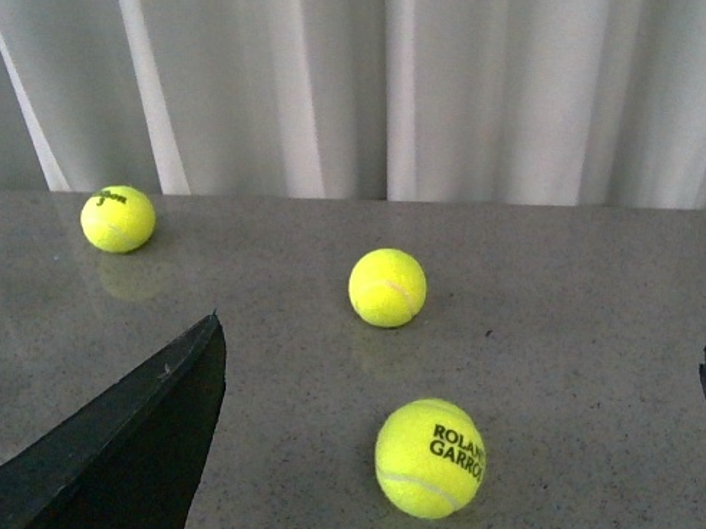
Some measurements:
Query: How far must the end effector move forward until its tips are level with the tennis ball @ 430,457, in metres? Format: JSON
Result: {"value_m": 0.133}
